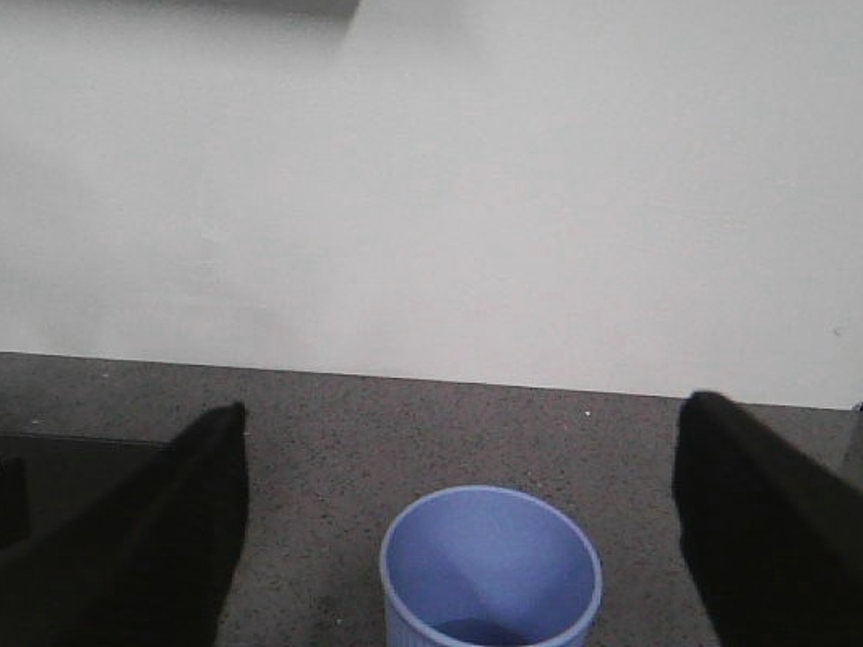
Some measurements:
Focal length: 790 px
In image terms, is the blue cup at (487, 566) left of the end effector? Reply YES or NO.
NO
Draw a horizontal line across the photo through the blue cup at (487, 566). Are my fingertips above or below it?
In the photo, the fingertips are above the blue cup at (487, 566).
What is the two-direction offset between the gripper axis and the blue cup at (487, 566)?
The gripper should go 1.0 cm right and 17.6 cm down.
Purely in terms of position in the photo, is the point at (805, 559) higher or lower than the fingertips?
The point at (805, 559) is lower in the photo.
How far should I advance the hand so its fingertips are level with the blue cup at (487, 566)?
16.8 cm along the approach axis.
